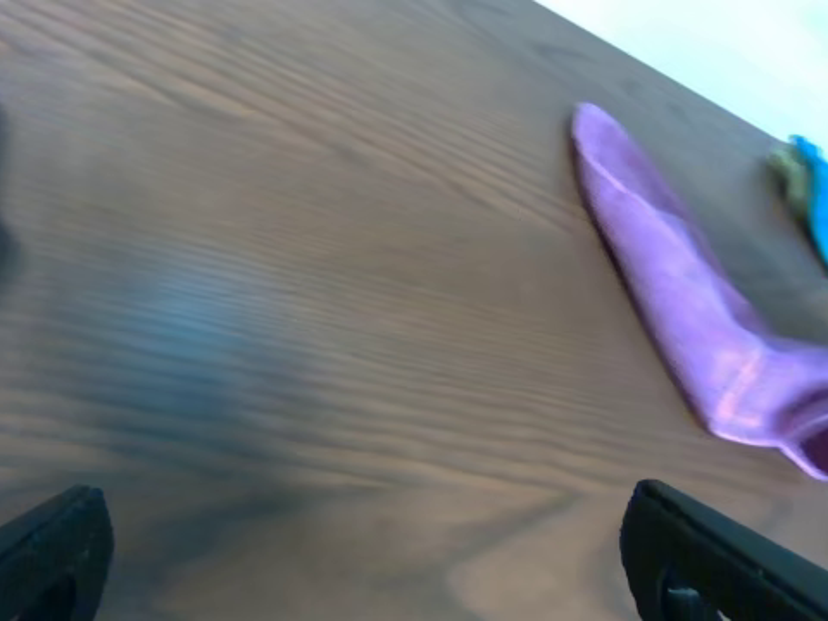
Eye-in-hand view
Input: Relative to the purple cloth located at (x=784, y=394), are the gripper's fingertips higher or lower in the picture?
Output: Lower.
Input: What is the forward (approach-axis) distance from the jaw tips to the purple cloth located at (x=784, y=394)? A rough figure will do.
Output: 21 cm.
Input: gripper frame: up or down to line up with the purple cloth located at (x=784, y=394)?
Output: Down.
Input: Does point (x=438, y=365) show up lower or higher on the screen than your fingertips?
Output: Higher.
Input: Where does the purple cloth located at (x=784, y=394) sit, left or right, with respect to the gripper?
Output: Right.
